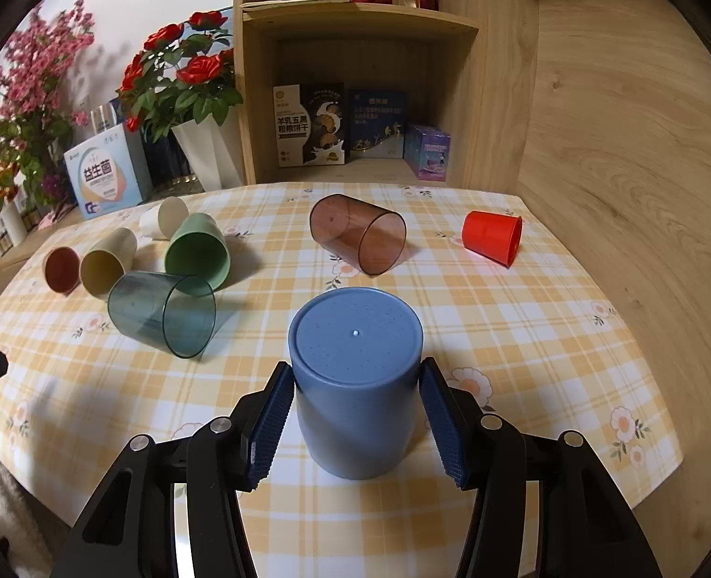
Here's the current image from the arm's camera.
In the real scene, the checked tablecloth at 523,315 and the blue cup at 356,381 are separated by 24.1 cm, point to point.
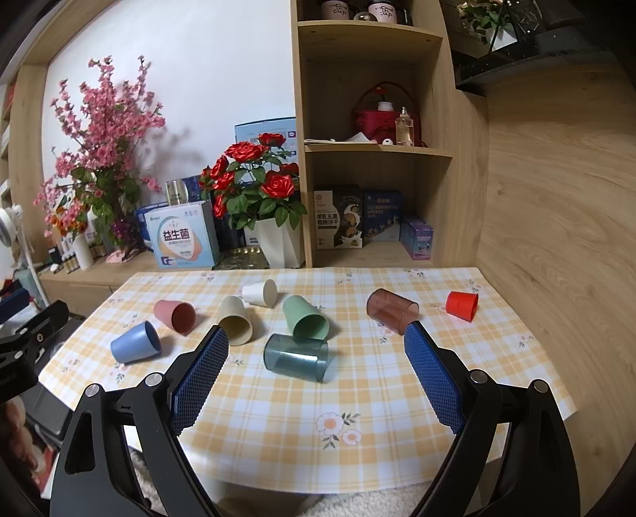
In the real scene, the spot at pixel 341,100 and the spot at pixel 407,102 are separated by 25.2 cm, point to point.
